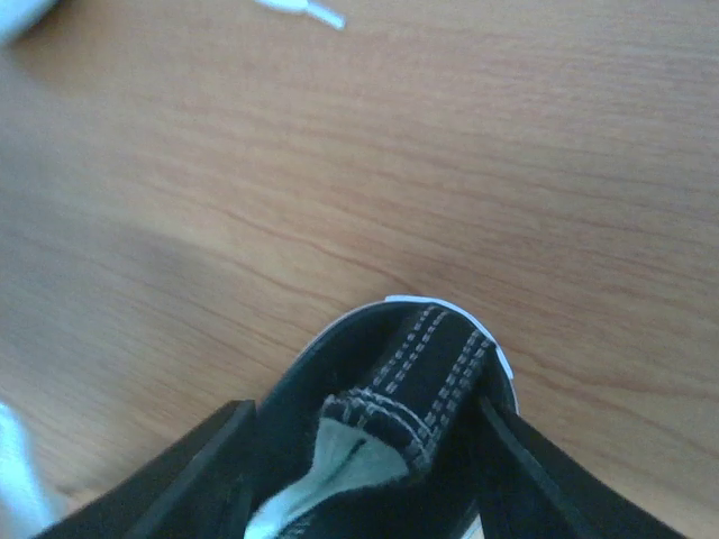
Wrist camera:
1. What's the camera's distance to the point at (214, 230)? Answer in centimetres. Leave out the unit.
16.4
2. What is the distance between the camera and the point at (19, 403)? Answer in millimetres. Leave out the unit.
178
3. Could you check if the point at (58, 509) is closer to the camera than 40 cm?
yes
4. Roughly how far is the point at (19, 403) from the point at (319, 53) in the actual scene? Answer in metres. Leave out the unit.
0.184
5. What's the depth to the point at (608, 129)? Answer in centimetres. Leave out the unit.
13.0
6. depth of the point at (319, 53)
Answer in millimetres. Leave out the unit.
161
